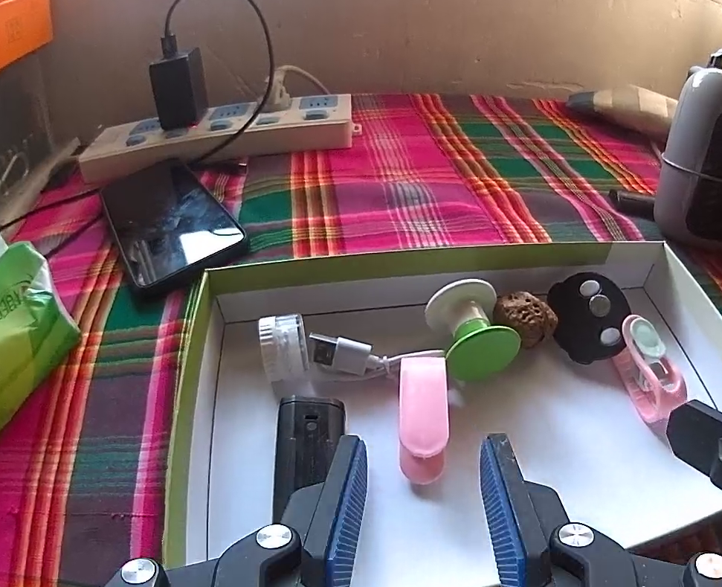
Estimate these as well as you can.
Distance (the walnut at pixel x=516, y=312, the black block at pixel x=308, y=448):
11 cm
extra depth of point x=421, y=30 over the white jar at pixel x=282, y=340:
27 cm
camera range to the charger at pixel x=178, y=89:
34 cm
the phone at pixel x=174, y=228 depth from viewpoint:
28 cm
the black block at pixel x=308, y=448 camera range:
15 cm
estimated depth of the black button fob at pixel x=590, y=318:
19 cm
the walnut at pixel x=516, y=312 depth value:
19 cm
